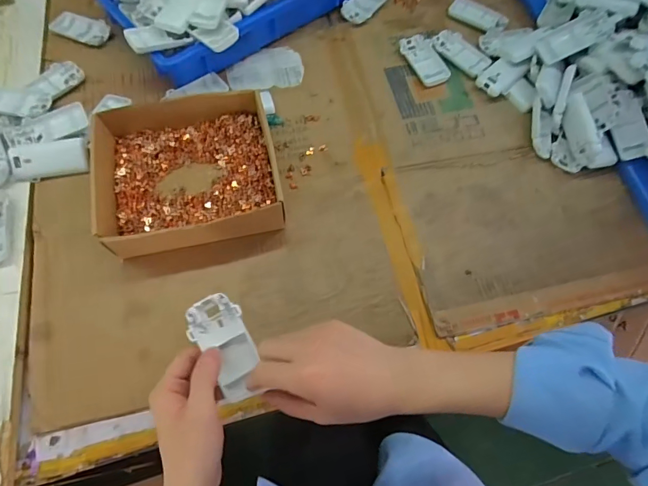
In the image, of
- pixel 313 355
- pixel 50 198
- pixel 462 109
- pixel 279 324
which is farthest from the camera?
pixel 462 109

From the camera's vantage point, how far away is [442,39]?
2.063 feet

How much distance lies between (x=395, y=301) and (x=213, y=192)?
0.871 ft

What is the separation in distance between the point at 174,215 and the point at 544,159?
491 mm

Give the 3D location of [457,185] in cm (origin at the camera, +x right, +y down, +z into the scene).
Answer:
(17.8, -7.7, 54.9)

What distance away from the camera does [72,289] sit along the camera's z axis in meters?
0.491

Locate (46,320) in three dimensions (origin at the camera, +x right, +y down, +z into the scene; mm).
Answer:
(-321, 90, 477)

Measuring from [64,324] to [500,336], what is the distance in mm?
505

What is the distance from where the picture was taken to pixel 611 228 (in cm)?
53.8

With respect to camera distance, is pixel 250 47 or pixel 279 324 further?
pixel 250 47

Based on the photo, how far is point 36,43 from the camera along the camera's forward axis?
2.053 feet

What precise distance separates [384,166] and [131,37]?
37.2 centimetres

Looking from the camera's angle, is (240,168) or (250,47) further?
(250,47)

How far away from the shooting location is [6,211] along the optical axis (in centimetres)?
50.4

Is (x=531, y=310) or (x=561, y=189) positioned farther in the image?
(x=561, y=189)

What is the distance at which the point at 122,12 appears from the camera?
1.938 ft

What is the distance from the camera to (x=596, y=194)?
0.557 meters

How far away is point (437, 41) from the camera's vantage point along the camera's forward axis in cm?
62.8

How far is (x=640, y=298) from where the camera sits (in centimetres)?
50.3

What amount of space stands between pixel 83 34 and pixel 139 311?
45.5 centimetres

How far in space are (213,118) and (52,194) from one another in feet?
0.757

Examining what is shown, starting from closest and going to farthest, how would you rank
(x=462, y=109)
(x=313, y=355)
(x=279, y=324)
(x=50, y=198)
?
1. (x=313, y=355)
2. (x=279, y=324)
3. (x=50, y=198)
4. (x=462, y=109)

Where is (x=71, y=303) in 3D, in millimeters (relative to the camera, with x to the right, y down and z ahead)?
(-298, 71, 485)
